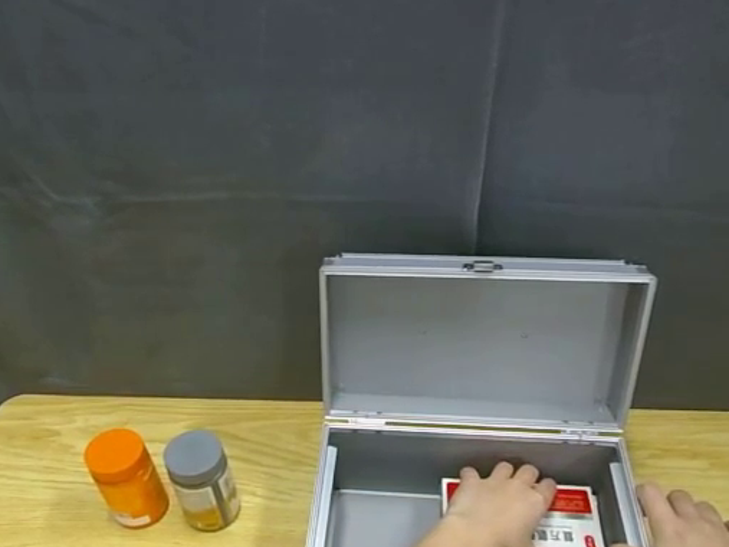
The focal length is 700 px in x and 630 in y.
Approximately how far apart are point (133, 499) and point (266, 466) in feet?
0.458

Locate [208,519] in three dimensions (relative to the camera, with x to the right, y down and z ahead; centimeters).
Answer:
(-14.3, 25.0, 62.9)

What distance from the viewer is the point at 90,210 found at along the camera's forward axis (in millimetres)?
620

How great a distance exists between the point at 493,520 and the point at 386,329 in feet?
0.628

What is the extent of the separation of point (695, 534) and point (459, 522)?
16.2cm

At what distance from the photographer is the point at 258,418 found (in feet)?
2.490

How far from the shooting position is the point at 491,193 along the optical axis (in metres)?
0.611

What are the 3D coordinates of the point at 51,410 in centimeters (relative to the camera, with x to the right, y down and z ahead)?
(-35.7, 17.3, 78.2)

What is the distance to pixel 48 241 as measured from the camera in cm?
64.8

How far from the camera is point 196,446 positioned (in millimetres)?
602

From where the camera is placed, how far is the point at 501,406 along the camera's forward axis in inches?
23.96

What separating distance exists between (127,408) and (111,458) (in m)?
0.190

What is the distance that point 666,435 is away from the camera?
2.395ft

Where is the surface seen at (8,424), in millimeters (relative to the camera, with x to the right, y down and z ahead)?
(-398, 188, 765)

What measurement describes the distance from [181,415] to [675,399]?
0.527 metres

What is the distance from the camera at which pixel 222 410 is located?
76.4 centimetres

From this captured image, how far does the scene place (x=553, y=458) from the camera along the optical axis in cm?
62.2
